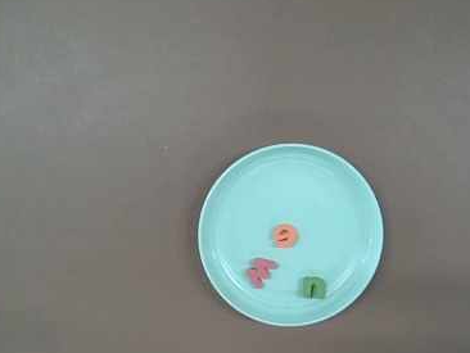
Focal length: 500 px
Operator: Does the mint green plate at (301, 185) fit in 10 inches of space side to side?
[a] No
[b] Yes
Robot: [b] Yes
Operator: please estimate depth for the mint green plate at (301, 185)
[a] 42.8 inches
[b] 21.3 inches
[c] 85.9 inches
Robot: [b] 21.3 inches
